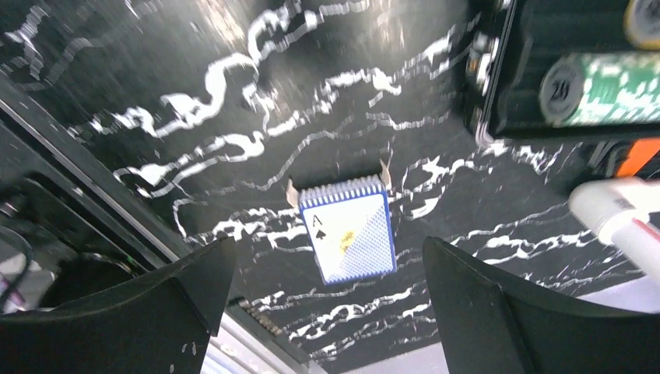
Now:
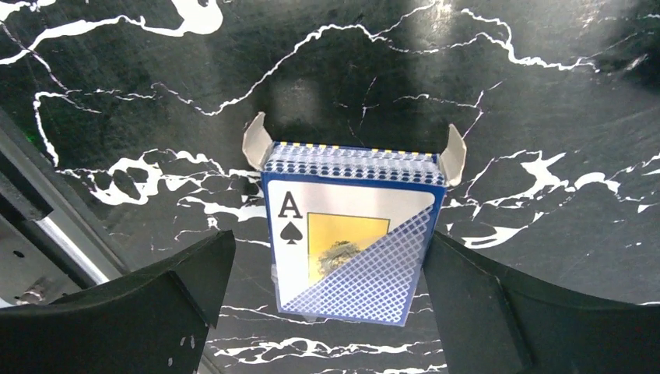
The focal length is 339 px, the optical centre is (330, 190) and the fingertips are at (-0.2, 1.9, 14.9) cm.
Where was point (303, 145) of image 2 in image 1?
[313, 188]
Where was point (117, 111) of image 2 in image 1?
[216, 199]
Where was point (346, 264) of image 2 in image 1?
[353, 242]
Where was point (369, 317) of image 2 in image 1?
[376, 272]
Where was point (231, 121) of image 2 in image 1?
[276, 188]
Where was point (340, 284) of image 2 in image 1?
[352, 257]
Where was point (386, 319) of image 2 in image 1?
[385, 270]
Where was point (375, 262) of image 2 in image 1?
[367, 236]
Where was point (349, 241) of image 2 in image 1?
[351, 231]
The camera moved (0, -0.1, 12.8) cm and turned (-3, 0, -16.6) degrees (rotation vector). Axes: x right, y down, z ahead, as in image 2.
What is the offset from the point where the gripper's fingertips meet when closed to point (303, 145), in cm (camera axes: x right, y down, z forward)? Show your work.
In image 1: (313, 188)
Lens distortion: small, but the point shifts too little to triangulate reliably
Depth by eye ≈ 12.9 cm
Right of the camera = (x - centre x) × depth / focal length = (303 - 330) × 12.9 / 339 = -1.0 cm
Down from the camera = (y - centre y) × depth / focal length = (145 - 190) × 12.9 / 339 = -1.7 cm
Offset = (right, down, depth) - fingertips = (-1.0, -1.7, 12.9) - (-0.2, 1.9, 14.9) = (-0.8, -3.6, -2.0) cm
Between the fingers? no
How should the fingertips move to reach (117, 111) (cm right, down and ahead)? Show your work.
In image 1: (216, 199)
Lens distortion: small
Without the rotation = (216, 199) rotated by (3, 0, 16.6) degrees = (220, 148)
Parallax in x = 220 - 117 = 103 px
Pixels from centre = 220 - 330 = -110 px
Depth = (focal length × move right - pixels from centre × move ahead) / parallax = (339 × 0 - (-110) × 12.8) / 103 = (0 - (-1408)) / 103 = 1408 / 103 = 13.7 cm
Right of the camera = (x - centre x) × depth / focal length = (117 - 330) × 13.7 / 339 = -8.6 cm
Down from the camera = (y - centre y) × depth / focal length = (111 - 190) × 13.7 / 339 = -3.2 cm
Offset = (right, down, depth) - fingertips = (-8.6, -3.2, 13.7) - (-0.2, 1.9, 14.9) = (-8.4, -5.1, -1.2) cm
Between the fingers? no
